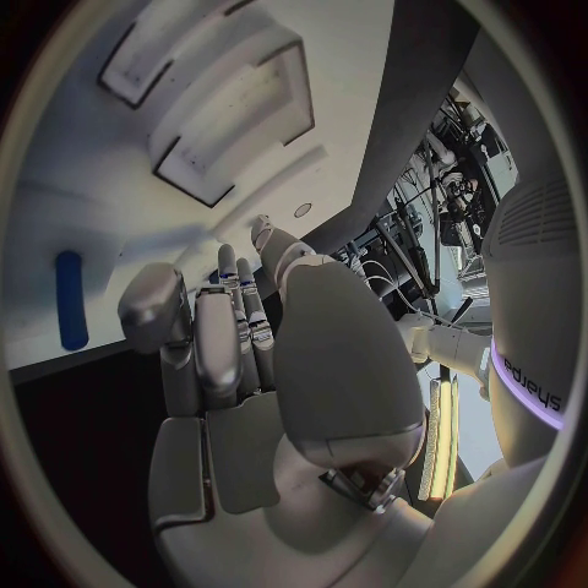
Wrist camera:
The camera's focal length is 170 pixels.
- distance camera to the spot at pixel (339, 175): 0.163 meters.
- camera distance the spot at pixel (384, 175) minus the spot at pixel (312, 136): 0.125 meters.
- the spot at pixel (325, 175) or the spot at pixel (386, 237) farther away: The spot at pixel (386, 237).
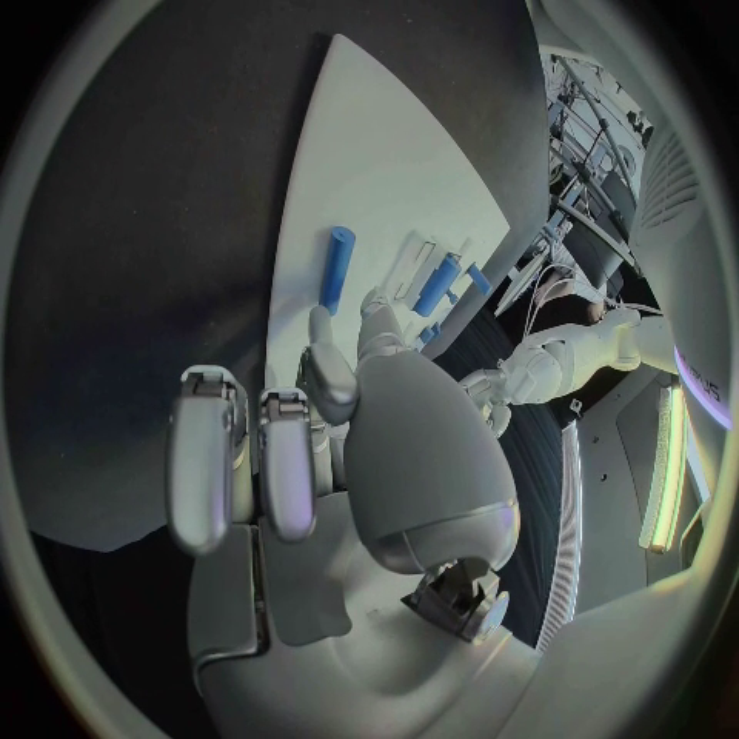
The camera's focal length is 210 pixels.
- distance camera to the short blue peg at (336, 267): 0.113 meters.
- camera distance the blue cylinder at (439, 284) minus the spot at pixel (376, 160): 0.101 meters.
- the spot at pixel (240, 294) or the spot at pixel (253, 373) farther away: The spot at pixel (253, 373).
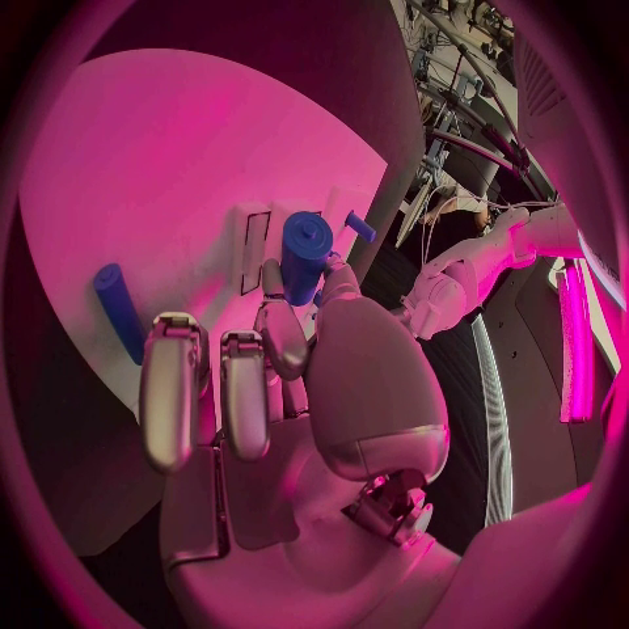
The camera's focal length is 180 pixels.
- distance camera to the spot at pixel (376, 218): 0.382 meters.
- camera distance the spot at pixel (325, 178) minus the spot at pixel (161, 302): 0.066 meters.
- the spot at pixel (408, 220) or the spot at pixel (367, 131) farther away: The spot at pixel (408, 220).
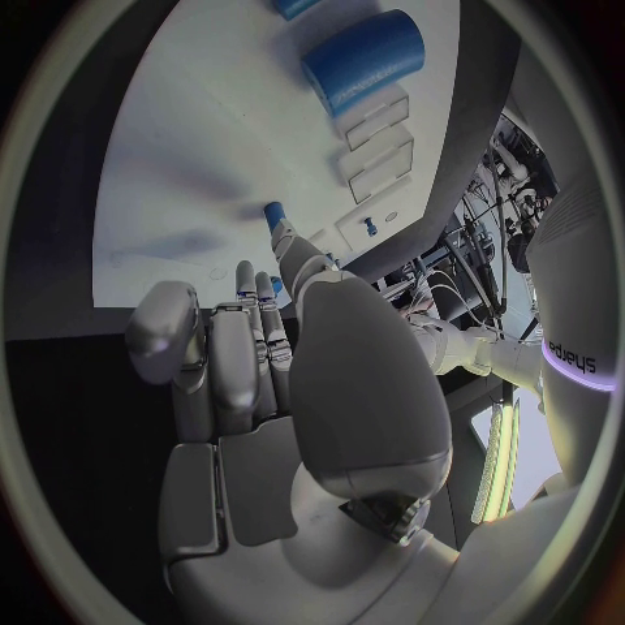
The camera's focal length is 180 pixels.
- distance camera to the peg at (275, 215): 0.135 meters.
- camera distance the spot at pixel (268, 216) minus the spot at pixel (274, 147): 0.036 meters.
- the spot at pixel (268, 117) or the spot at pixel (262, 205) farther away: The spot at pixel (262, 205).
